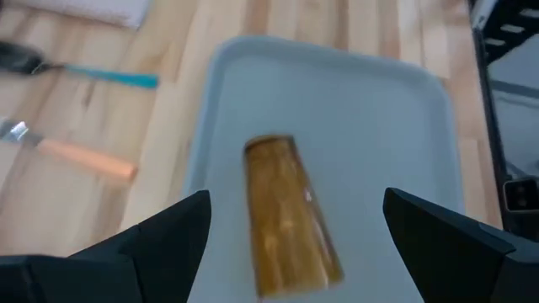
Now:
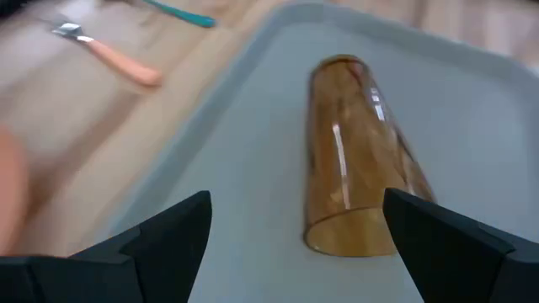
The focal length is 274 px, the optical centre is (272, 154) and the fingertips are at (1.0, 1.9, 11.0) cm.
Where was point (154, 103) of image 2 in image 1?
[138, 193]
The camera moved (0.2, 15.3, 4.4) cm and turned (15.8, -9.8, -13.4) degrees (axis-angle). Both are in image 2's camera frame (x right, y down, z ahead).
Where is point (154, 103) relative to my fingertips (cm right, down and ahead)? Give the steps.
In image 1: (138, 193)
Lens distortion: small
With the camera's turn undone = (138, 193) rotated by (-15.8, 9.8, 13.4) degrees = (172, 241)
Parallax in y = 241 - 103 = 138 px
Pixels from centre = 241 - 154 = 87 px
Depth = (focal length * move down - pixels from centre * move ahead) / parallax = (274 * 15.3 - 87 * 4.4) / 138 = (4192.2 - 382.8) / 138 = 3809.4 / 138 = 27.6 cm
Right of the camera = (x - centre x) * depth / focal length = (154 - 272) * 27.6 / 274 = -11.9 cm
Down from the camera = (y - centre y) * depth / focal length = (103 - 154) * 27.6 / 274 = -5.1 cm
Offset = (right, down, depth) - fingertips = (-11.9, -5.1, 27.6) - (1.0, 1.9, 11.0) = (-12.9, -7.0, 16.6) cm
If I closed now, would that point be between the fingertips? no
